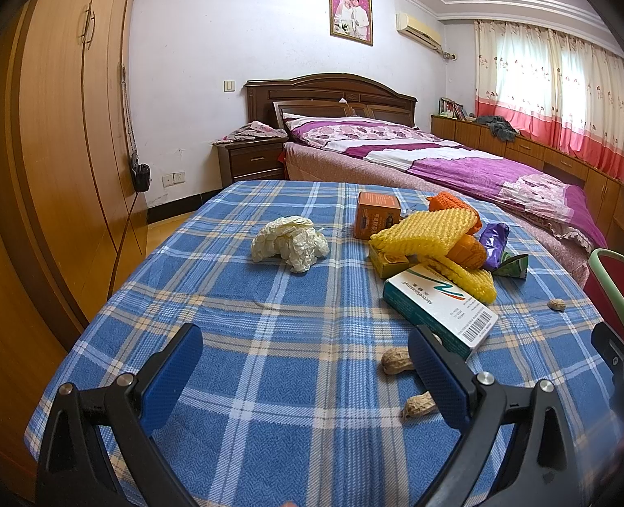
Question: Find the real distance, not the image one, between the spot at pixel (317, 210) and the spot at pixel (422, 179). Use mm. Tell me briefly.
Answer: Looks like 767 mm.

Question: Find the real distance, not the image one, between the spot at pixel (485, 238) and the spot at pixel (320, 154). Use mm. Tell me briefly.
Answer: Looks like 1317 mm.

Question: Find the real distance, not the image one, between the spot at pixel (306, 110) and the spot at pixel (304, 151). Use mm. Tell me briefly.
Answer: Looks like 647 mm.

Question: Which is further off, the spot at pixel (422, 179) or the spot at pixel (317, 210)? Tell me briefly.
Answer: Farther: the spot at pixel (422, 179)

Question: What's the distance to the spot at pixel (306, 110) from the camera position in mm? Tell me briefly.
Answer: 1890 mm, roughly.

